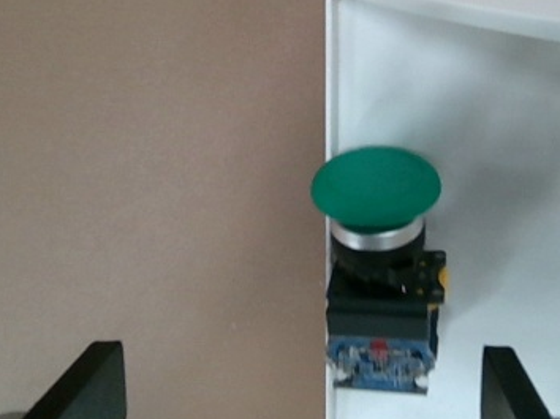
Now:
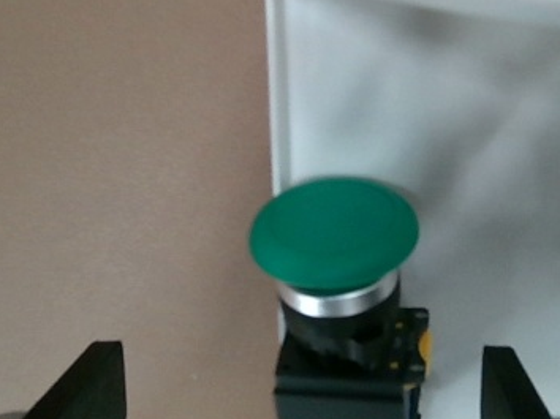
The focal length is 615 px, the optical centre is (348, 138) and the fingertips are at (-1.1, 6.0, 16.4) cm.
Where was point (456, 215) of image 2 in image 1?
[471, 173]
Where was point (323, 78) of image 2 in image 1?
[368, 69]
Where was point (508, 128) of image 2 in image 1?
[516, 109]
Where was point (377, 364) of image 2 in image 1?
[407, 288]
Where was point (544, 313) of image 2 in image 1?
[539, 254]
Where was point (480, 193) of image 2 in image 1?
[490, 157]
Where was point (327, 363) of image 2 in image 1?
[369, 287]
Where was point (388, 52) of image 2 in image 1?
[419, 49]
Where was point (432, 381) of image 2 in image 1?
[447, 314]
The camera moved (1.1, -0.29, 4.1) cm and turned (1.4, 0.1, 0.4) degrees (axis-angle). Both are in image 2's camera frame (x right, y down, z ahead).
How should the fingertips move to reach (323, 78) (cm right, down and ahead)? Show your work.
In image 1: (368, 69)
Lens distortion: small
Without the rotation = (368, 69) rotated by (-1.4, -0.1, -0.4) degrees = (366, 84)
Parallax in x = 366 - 323 = 43 px
Pixels from centre = 366 - 348 = 18 px
Depth = (focal length × move right - pixels from centre × move ahead) / parallax = (615 × 1.1 - 18 × 4.1) / 43 = (676.5 - 73.8) / 43 = 602.7 / 43 = 14.0 cm
Right of the camera = (x - centre x) × depth / focal length = (323 - 348) × 14.0 / 615 = -0.6 cm
Down from the camera = (y - centre y) × depth / focal length = (78 - 138) × 14.0 / 615 = -1.4 cm
From the fingertips = (right, down, depth) - fingertips = (-0.6, -1.4, 14.0) - (-1.1, 6.0, 16.4) = (0.5, -7.4, -2.4) cm
Between the fingers? no
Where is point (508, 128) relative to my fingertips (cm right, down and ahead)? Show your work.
In image 1: (516, 109)
Lens distortion: small
Without the rotation = (516, 109) rotated by (-1.4, -0.1, -0.4) degrees = (515, 123)
Parallax in x = 515 - 508 = 7 px, too small to triangulate
Depth ≈ 14.9 cm
Right of the camera = (x - centre x) × depth / focal length = (508 - 348) × 14.9 / 615 = 3.9 cm
Down from the camera = (y - centre y) × depth / focal length = (128 - 138) × 14.9 / 615 = -0.2 cm
From the fingertips = (right, down, depth) - fingertips = (3.9, -0.2, 14.9) - (-1.1, 6.0, 16.4) = (5.0, -6.2, -1.5) cm
Between the fingers? no
